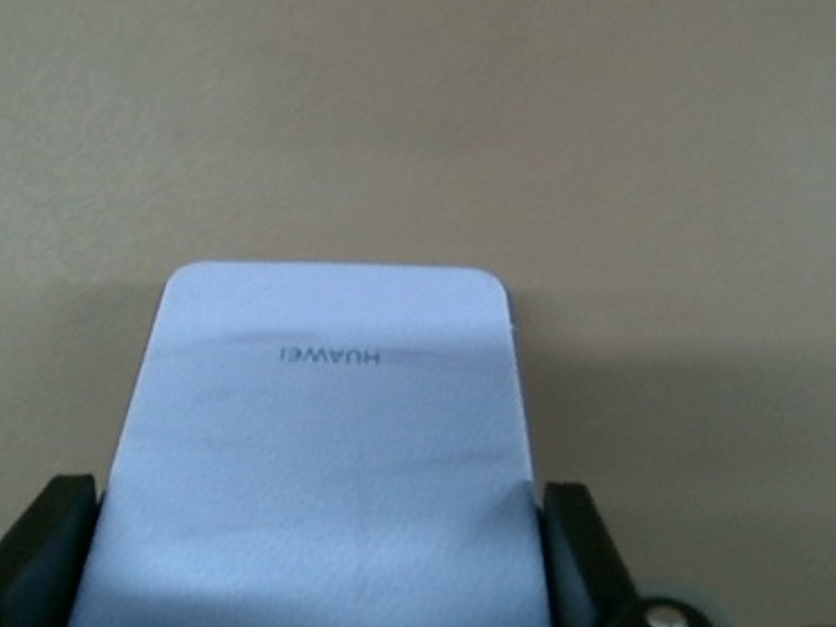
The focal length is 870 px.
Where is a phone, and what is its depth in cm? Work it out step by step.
Location: (322, 518)
Endpoints: (111, 473), (531, 481)
Size in the image = √((531 − 111)² + (481 − 473)²) = 420 px
Physical size ≈ 7.1 cm
Depth = focal length × physical size ÷ size in the image = 870 × 7.1 ÷ 420 = 14.7 cm
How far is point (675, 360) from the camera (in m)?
0.240
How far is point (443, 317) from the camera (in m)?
0.176
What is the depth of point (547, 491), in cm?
14.3
